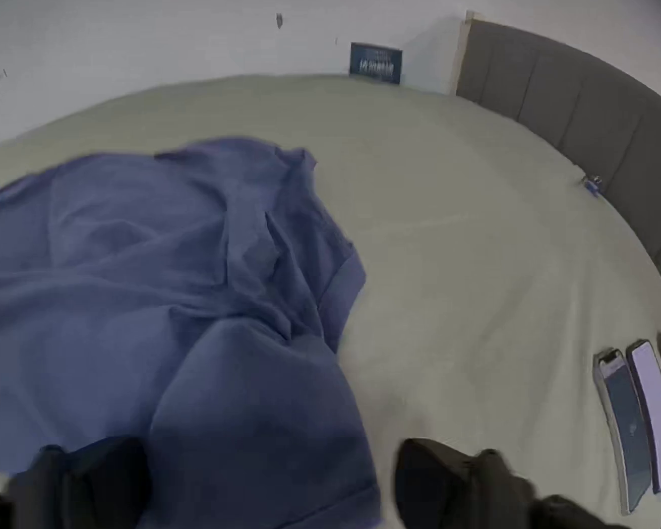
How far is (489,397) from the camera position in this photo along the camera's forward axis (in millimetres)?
137

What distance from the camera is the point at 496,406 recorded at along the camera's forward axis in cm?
13.4

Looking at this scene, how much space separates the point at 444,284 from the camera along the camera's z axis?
183 mm

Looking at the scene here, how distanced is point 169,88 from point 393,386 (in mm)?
678

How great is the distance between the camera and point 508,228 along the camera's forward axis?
0.246 m

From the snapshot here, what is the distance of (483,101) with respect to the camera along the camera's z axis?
2.353ft

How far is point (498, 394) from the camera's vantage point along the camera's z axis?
13.9 centimetres

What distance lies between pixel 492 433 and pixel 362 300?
0.370 ft

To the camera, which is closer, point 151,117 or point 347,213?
point 347,213

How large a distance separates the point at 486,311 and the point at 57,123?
80.6cm

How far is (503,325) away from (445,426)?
0.085m

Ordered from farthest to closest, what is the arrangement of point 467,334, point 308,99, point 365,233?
point 308,99 > point 365,233 > point 467,334

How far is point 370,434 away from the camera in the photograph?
0.426 ft

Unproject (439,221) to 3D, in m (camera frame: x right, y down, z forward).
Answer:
(0.090, -0.037, 0.228)

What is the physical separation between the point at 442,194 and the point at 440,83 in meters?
0.917

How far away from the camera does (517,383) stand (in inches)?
5.72

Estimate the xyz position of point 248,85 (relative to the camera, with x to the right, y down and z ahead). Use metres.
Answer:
(-0.140, -0.354, 0.479)

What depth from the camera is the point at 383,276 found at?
7.01 inches

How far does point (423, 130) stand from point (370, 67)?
0.638 metres

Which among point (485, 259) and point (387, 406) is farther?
point (485, 259)

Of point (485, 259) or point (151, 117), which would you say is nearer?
point (485, 259)

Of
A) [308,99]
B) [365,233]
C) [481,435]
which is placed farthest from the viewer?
[308,99]

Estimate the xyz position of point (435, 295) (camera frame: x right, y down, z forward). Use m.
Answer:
(0.067, 0.018, 0.176)
